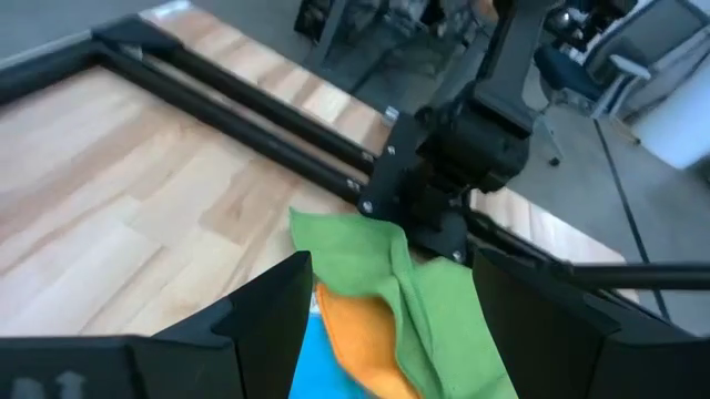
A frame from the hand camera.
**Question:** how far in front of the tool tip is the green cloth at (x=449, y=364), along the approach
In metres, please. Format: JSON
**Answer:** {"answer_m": 0.116}

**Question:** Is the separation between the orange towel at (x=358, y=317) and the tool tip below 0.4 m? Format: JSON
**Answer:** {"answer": true}

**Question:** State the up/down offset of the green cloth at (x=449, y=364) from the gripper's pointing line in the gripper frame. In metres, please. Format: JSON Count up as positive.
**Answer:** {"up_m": -0.150}

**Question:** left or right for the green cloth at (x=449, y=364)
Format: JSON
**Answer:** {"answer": "right"}

